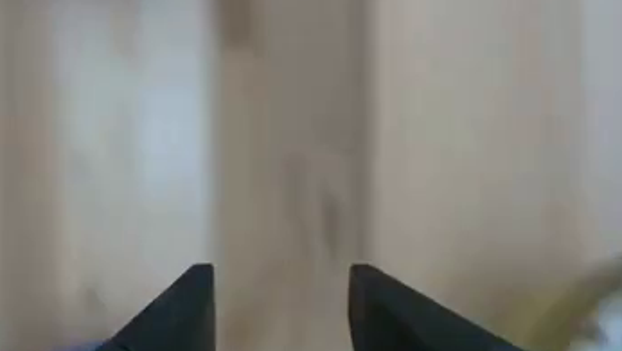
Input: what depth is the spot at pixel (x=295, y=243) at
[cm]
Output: About 37.1 cm.
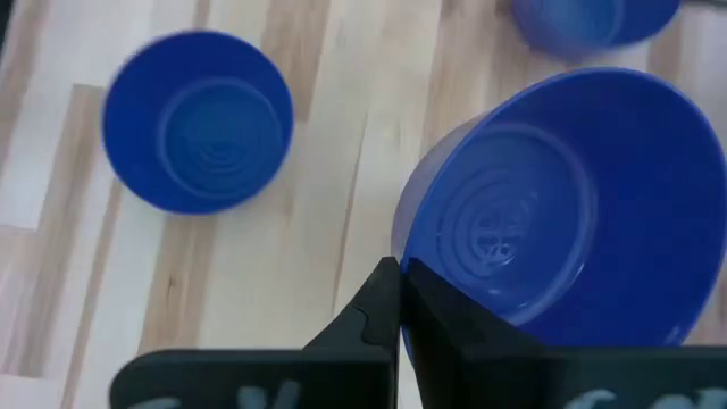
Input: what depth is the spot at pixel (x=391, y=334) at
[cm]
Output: About 6.3 cm.
